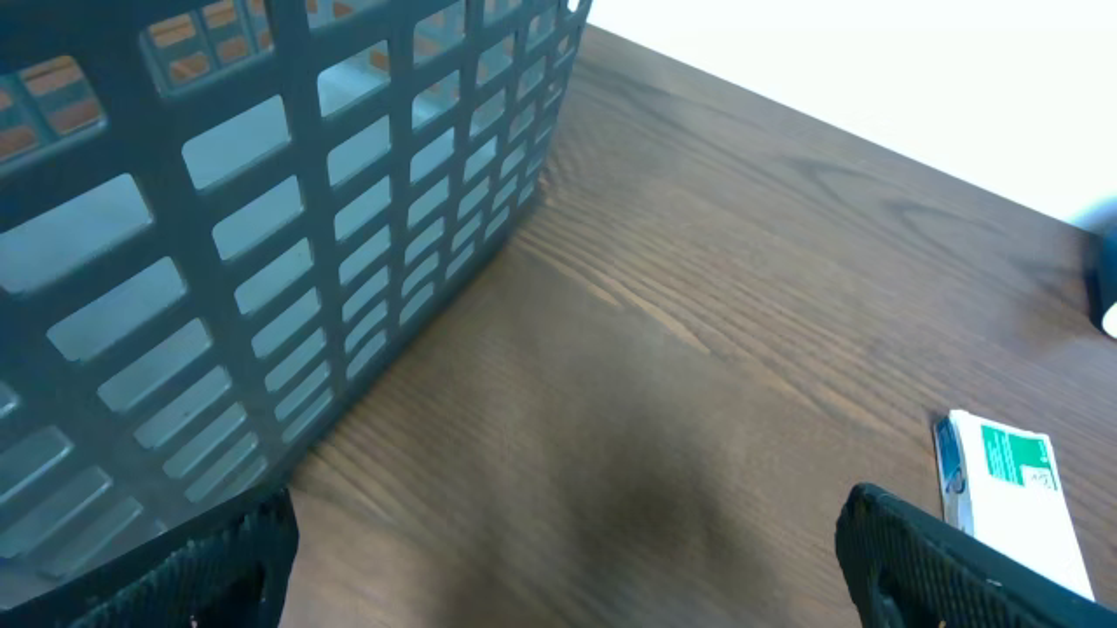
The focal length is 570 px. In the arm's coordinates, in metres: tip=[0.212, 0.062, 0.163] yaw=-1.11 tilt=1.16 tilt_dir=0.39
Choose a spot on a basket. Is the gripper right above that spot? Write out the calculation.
Basket: pixel (273, 154)
Spot straight below the gripper: below the picture
Offset right in the picture ≈ -0.070 m
Offset up in the picture ≈ 0.078 m
Picture right, in the arm's axes = (cos(yaw), sin(yaw)) = (cos(-1.11), sin(-1.11)) = (0.445, -0.896)
Picture up, in the arm's axes = (-sin(yaw), cos(yaw)) = (0.896, 0.445)
Move = offset right * picture right + offset up * picture up = -0.070 * (0.445, -0.896) + 0.078 * (0.896, 0.445) = (0.039, 0.097) m
Target = tip + move = (0.212, 0.062) + (0.039, 0.097) = (0.251, 0.159) m
Length of the move = sqrt(0.039^2 + 0.097^2) = 0.105 m
Lined up (within 0.02 m)? 0.105 >= 0.02, so no
